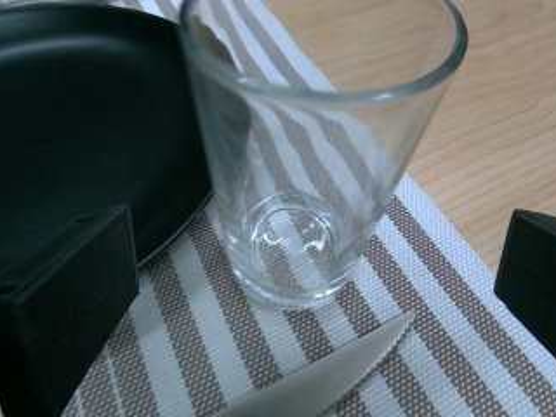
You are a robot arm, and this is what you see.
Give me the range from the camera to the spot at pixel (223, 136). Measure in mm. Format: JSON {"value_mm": 82}
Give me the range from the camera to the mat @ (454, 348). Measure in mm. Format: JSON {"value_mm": 150}
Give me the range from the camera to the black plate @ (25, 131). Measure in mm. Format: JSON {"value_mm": 203}
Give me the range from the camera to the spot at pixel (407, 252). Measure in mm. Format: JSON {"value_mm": 174}
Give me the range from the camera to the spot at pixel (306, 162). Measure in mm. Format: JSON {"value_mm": 78}
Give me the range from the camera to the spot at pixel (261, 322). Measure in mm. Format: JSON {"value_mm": 154}
